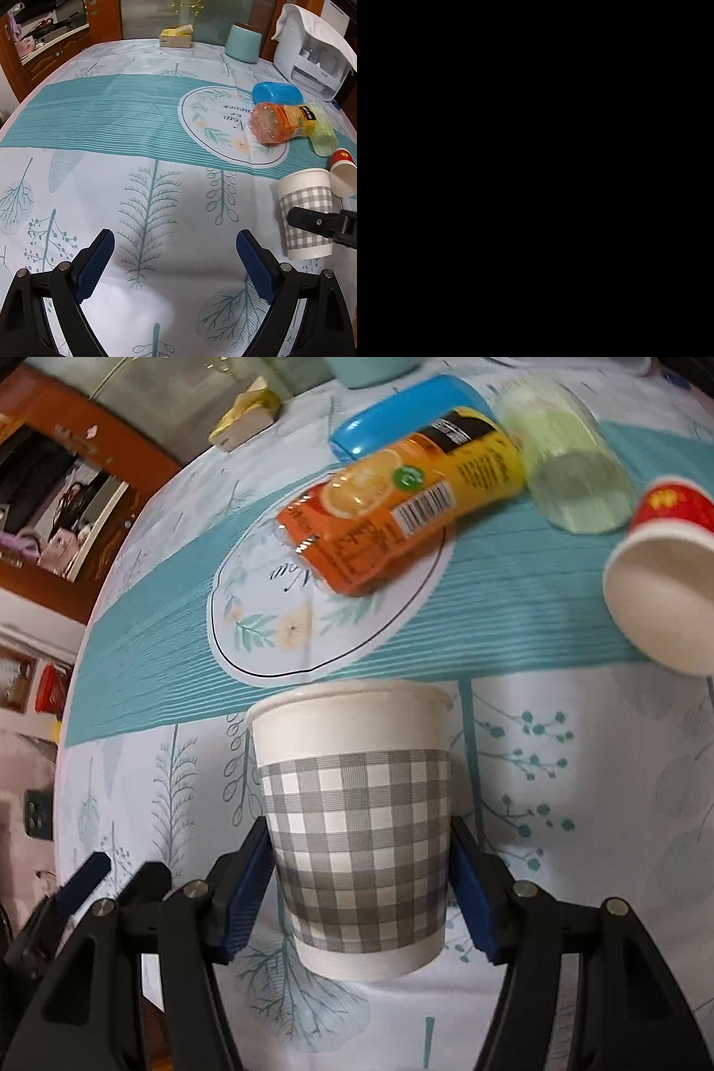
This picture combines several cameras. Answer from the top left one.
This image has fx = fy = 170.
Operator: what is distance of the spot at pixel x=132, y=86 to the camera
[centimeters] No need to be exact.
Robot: Somewhere near 29 centimeters.
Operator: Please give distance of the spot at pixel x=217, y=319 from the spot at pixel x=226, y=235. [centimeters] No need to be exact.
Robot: My estimate is 9 centimeters.
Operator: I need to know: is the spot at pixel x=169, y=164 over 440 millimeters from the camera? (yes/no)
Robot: No
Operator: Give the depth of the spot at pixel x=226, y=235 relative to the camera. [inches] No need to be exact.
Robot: It's about 6 inches away.
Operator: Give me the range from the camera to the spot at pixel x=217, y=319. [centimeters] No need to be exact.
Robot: About 12 centimeters.
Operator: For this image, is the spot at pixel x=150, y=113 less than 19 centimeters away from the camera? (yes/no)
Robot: No
